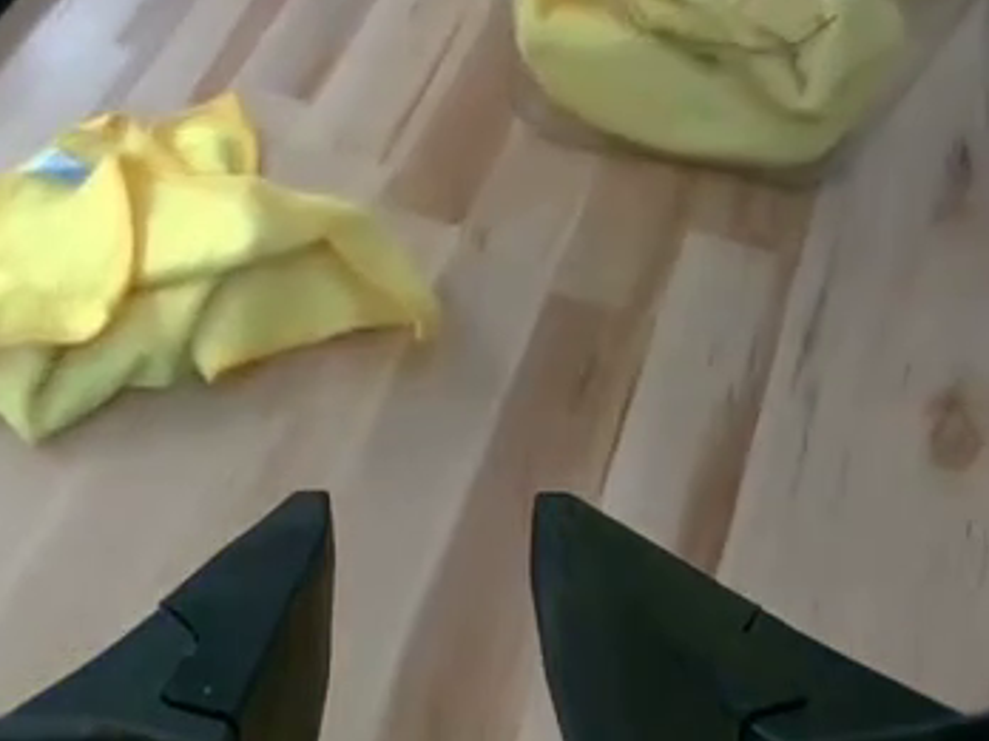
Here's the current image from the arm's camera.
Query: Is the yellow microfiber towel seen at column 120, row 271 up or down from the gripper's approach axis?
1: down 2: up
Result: 1
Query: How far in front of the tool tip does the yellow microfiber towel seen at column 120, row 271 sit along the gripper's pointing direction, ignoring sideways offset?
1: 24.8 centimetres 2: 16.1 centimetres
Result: 1
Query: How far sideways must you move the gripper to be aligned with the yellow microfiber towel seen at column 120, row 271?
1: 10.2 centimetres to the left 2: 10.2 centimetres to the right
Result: 1
